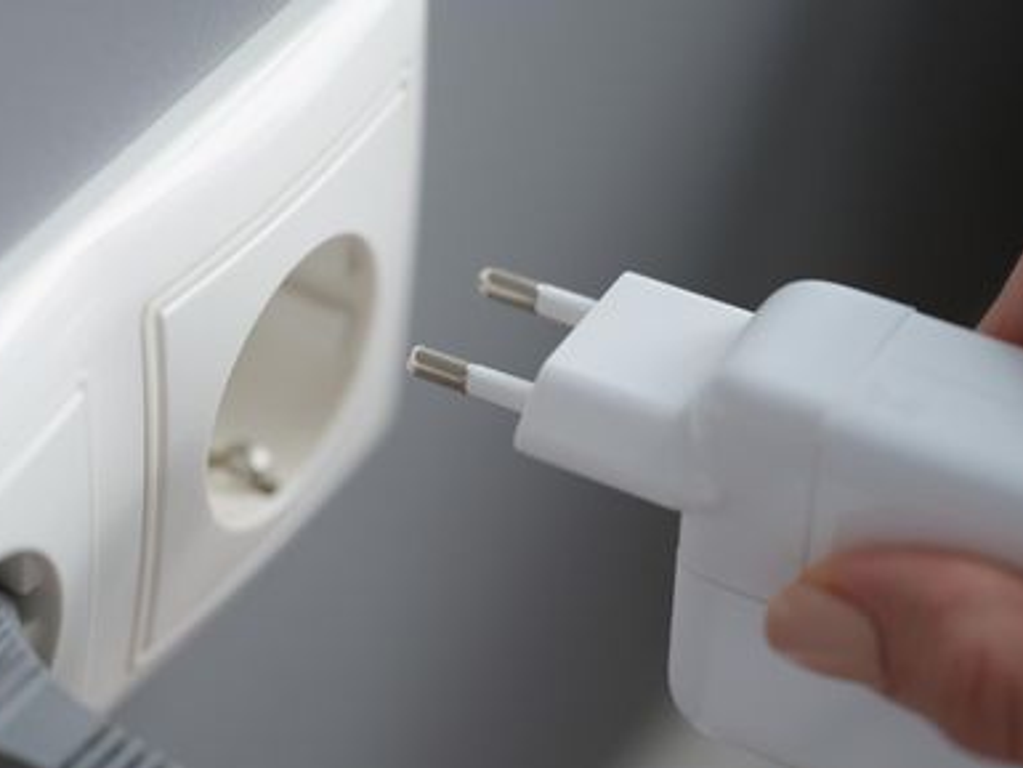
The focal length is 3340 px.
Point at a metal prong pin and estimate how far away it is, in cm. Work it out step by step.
Position in the image: (468, 378)
Endpoints: (407, 357), (527, 399)
Size in pixels = √((527 - 407)² + (399 - 357)²) = 127 px
True size ≈ 1.6 cm
Distance = focal length × true size / size in pixels = 3340 × 1.6 / 127 = 42.1 cm
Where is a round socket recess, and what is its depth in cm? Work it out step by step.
Position in the image: (290, 378)
Endpoints: (224, 522), (357, 237)
Size in pixels = √((357 - 224)² + (522 - 237)²) = 315 px
True size ≈ 4.4 cm
Distance = focal length × true size / size in pixels = 3340 × 4.4 / 315 = 46.7 cm
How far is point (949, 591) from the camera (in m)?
0.38
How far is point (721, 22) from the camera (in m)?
0.57
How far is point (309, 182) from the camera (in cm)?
42.1
